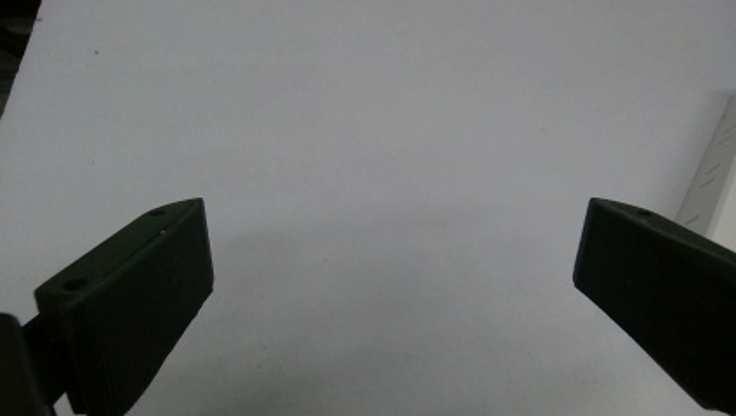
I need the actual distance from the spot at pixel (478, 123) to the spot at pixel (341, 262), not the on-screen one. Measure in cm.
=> 11.0
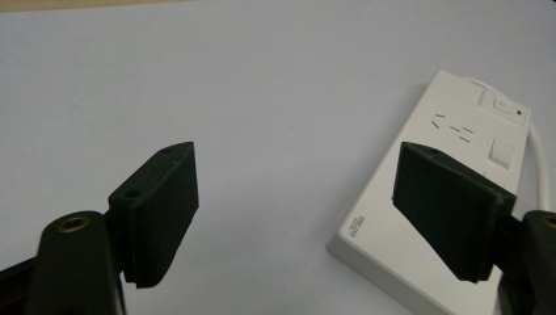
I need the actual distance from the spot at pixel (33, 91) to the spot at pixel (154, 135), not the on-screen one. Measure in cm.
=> 11.1
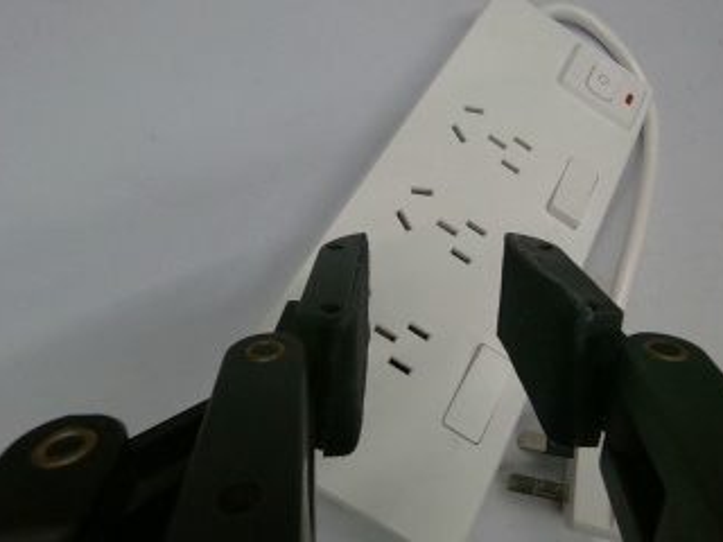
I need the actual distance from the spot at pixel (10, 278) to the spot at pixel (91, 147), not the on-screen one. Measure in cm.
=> 5.2
